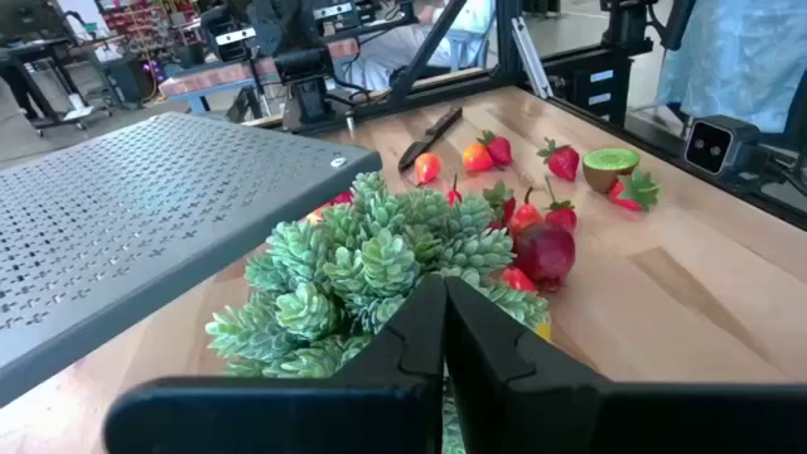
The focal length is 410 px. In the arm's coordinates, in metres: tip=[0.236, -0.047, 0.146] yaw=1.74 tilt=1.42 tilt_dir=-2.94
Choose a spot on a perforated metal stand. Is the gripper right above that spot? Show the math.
Perforated metal stand: pixel (133, 212)
Going straight down, the gripper lands: below the image
Gap right in the image: about -0.177 m
Gap up in the image: about 0.129 m
Image right, in the arm's axes = (cos(yaw), sin(yaw)) = (cos(1.74), sin(1.74)) = (-0.168, 0.986)
Image up, in the arm's axes = (-sin(yaw), cos(yaw)) = (-0.986, -0.168)
Move = gap right * image right + gap up * image up = -0.177 * (-0.168, 0.986) + 0.129 * (-0.986, -0.168) = (-0.097, -0.196) m
New position = tip + move = (0.236, -0.047) + (-0.097, -0.196) = (0.139, -0.243) m
Length of the move = sqrt((-0.097)^2 + (-0.196)^2) = 0.219 m
Lined up (within 0.02 m)? 0.219 >= 0.02, so no
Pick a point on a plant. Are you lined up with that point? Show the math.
Plant: pixel (341, 269)
Going straight down, the gripper lands: below the image
Gap right in the image: about -0.041 m
Gap up in the image: about 0.053 m
Image right, in the arm's axes = (cos(yaw), sin(yaw)) = (cos(1.74), sin(1.74)) = (-0.168, 0.986)
Image up, in the arm's axes = (-sin(yaw), cos(yaw)) = (-0.986, -0.168)
Move = gap right * image right + gap up * image up = -0.041 * (-0.168, 0.986) + 0.053 * (-0.986, -0.168) = (-0.045, -0.049) m
New position = tip + move = (0.236, -0.047) + (-0.045, -0.049) = (0.191, -0.096) m
Length of the move = sqrt((-0.045)^2 + (-0.049)^2) = 0.067 m
Lined up (within 0.02 m)? 0.067 >= 0.02, so no
